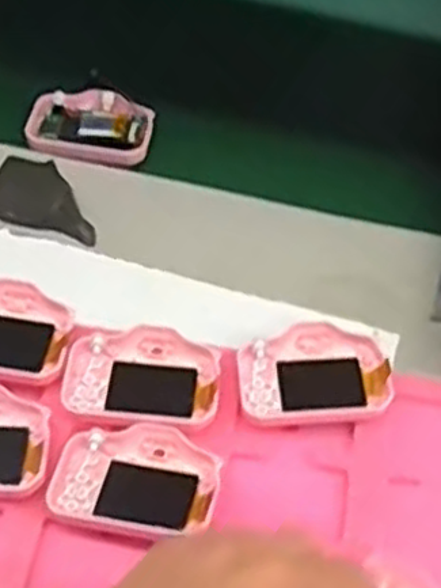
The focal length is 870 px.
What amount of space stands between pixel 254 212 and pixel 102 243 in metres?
0.10

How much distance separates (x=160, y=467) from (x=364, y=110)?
37.7 cm

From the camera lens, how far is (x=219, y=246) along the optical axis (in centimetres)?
56.1

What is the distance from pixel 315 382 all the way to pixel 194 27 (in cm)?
33.5

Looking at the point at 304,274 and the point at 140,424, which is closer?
the point at 140,424

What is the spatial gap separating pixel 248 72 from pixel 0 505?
404mm

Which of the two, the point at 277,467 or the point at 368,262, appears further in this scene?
the point at 368,262

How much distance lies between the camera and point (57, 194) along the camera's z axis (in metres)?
0.56

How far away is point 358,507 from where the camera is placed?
447 mm

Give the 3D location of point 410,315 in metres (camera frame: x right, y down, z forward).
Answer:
(0.118, 0.014, 0.537)

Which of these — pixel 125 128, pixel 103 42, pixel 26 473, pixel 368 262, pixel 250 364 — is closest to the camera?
pixel 26 473

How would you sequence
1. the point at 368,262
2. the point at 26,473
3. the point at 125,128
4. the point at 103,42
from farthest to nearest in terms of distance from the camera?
the point at 103,42 → the point at 125,128 → the point at 368,262 → the point at 26,473

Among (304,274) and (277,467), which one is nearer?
(277,467)

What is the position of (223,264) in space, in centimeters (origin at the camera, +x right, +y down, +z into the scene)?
(0.2, -1.8, 55.8)

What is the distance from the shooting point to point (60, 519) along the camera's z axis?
429mm

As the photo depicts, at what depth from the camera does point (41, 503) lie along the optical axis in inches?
17.04

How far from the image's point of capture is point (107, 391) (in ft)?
1.56

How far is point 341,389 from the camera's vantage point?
0.48 metres

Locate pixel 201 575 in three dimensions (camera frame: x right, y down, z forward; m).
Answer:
(-0.007, 0.097, 0.290)

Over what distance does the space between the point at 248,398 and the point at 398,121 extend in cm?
32.7

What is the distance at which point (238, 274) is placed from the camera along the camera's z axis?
55.7cm

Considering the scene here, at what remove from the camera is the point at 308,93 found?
702 millimetres

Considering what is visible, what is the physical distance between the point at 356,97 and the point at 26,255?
0.30 metres
